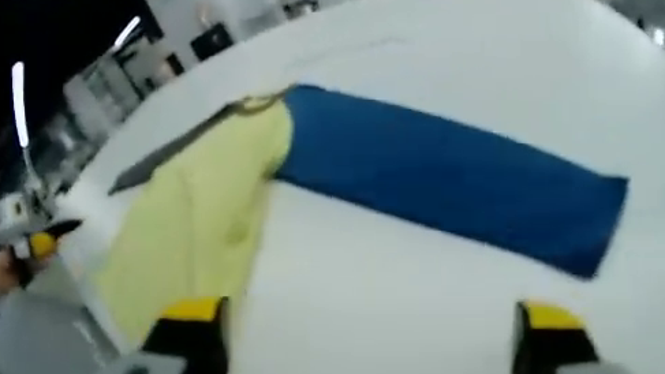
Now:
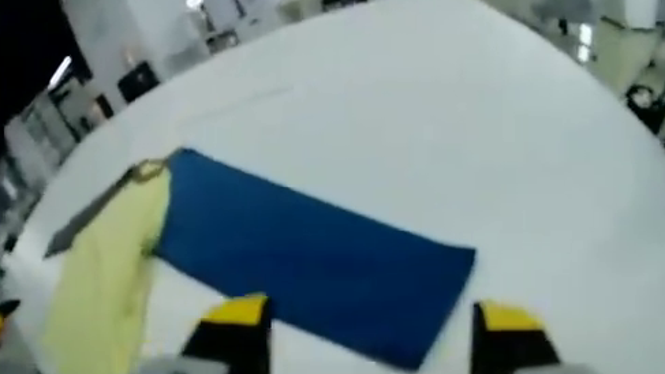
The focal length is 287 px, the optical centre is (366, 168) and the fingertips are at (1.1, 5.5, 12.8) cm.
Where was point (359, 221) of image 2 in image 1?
[511, 146]
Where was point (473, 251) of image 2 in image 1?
[625, 181]
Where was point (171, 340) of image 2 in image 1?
[299, 260]
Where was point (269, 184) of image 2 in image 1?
[411, 112]
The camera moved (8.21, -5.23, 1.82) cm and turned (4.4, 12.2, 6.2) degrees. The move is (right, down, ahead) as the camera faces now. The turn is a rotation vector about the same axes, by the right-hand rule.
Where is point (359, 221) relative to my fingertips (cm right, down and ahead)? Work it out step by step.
Same point in image 1: (511, 146)
Lens distortion: too large to triangulate
Depth ≈ 22.2 cm
Right of the camera = (x − centre x) × depth / focal length = (359 − 366) × 22.2 / 287 = -0.5 cm
Down from the camera = (y − centre y) × depth / focal length = (221 − 168) × 22.2 / 287 = 4.1 cm
Offset = (right, down, depth) − fingertips = (-0.5, 4.1, 22.2) − (1.1, 5.5, 12.8) = (-1.6, -1.4, 9.4) cm
Would the fingertips close on that exact spot? no
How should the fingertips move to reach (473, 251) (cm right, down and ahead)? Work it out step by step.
Same point in image 1: (625, 181)
Lens distortion: too large to triangulate
Depth ≈ 17.7 cm
Right of the camera ≈ 7.1 cm
Down from the camera ≈ 5.6 cm
Offset = (right, down, depth) − fingertips = (7.1, 5.6, 17.7) − (1.1, 5.5, 12.8) = (6.0, 0.1, 4.9) cm
Would the fingertips close on that exact spot? no
